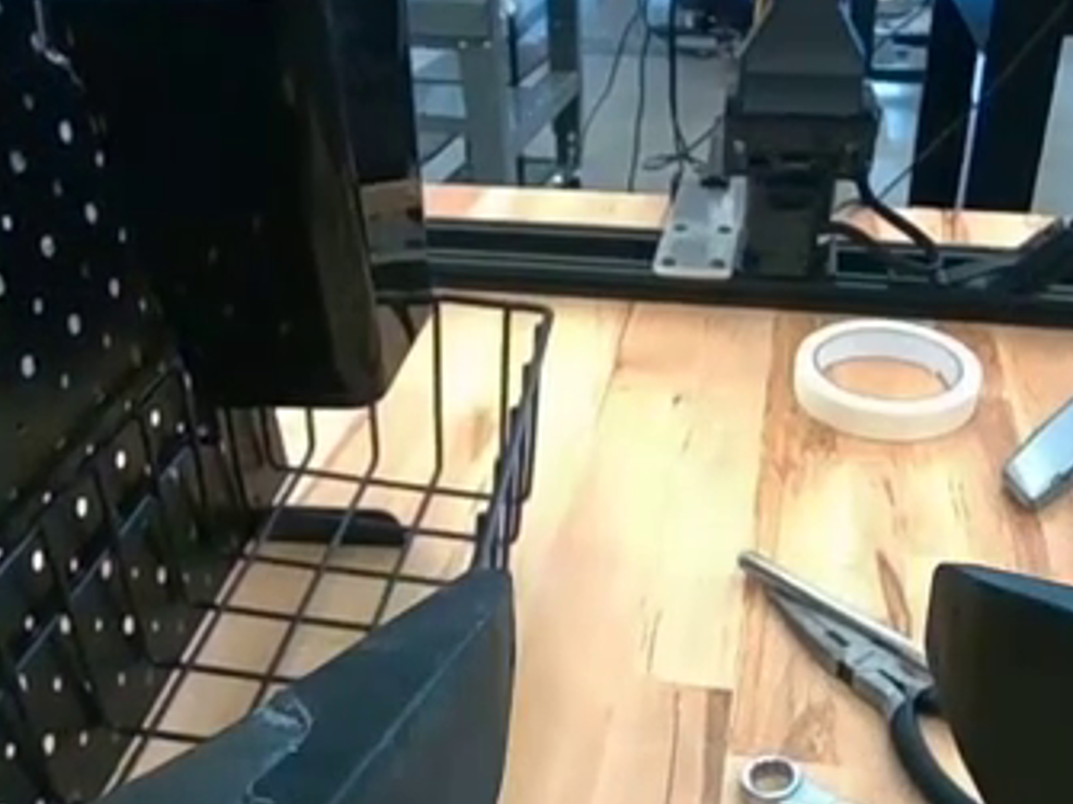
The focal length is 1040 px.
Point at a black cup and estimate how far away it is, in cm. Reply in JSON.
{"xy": [232, 145], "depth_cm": 28.0}
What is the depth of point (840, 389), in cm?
55.8
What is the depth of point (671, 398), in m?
0.580
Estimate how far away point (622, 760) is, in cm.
38.0
